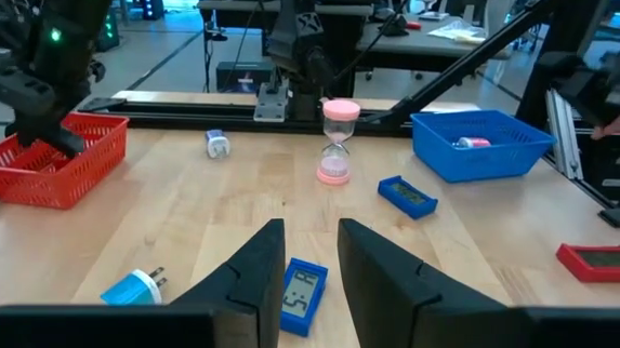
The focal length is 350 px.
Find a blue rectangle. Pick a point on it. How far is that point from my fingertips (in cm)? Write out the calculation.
Where the fingertips would meet: pixel (309, 230), depth ≈ 11.0 cm
Blue rectangle: pixel (301, 294), depth ≈ 28.6 cm
Ahead = object depth − fingertip depth = 28.6 − 11.0 = 17.6 cm
Right of the fingertips ≈ 1.0 cm
Down from the fingertips ≈ 8.4 cm
Total distance = √(ahead² + right² + down²) = √(17.6² + 1.0² + 8.4²) = 19.5 cm
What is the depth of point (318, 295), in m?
0.29
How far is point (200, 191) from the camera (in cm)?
42.7
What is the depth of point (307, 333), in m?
0.26
